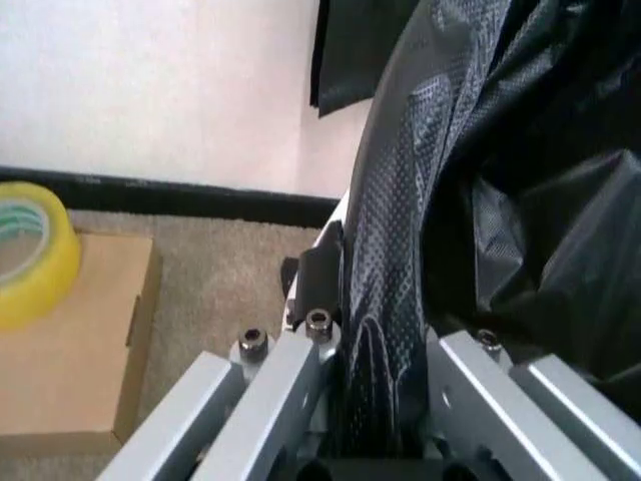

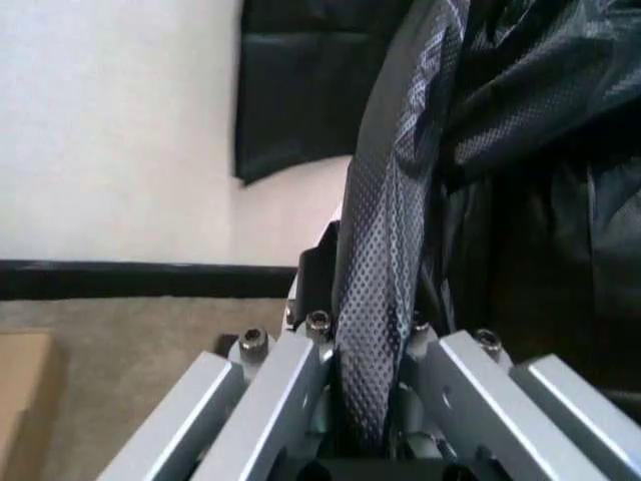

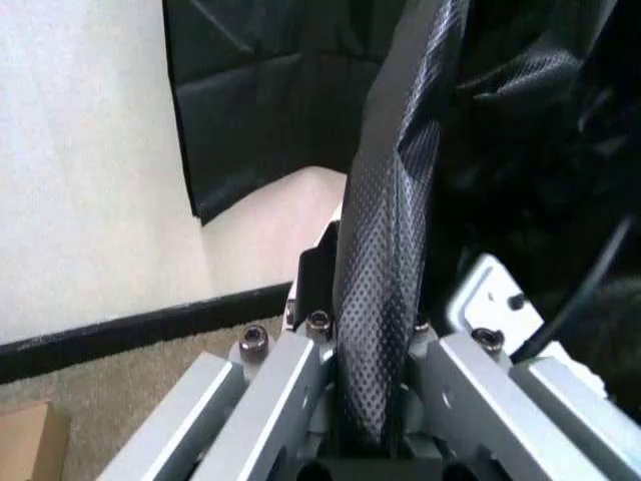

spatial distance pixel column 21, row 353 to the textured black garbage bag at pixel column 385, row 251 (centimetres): 54.0
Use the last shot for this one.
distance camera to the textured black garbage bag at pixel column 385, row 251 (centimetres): 8.8
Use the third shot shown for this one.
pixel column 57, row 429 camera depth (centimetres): 38.6
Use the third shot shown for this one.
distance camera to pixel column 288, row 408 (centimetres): 7.2
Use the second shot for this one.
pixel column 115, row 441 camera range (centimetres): 36.5
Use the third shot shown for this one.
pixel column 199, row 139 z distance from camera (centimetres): 31.2
